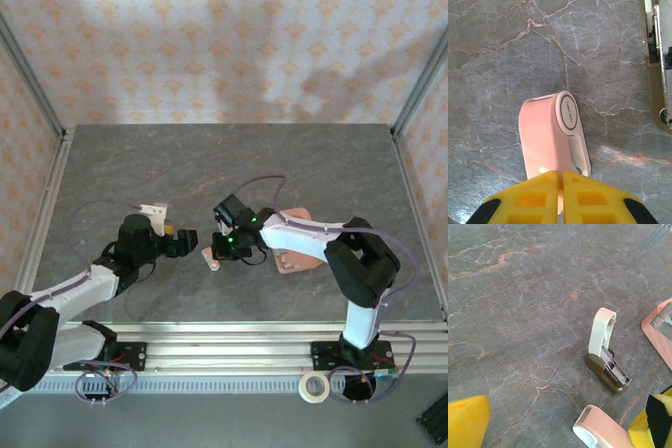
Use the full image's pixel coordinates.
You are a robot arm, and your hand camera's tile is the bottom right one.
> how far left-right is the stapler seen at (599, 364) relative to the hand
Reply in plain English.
Maybe 0.04 m right.
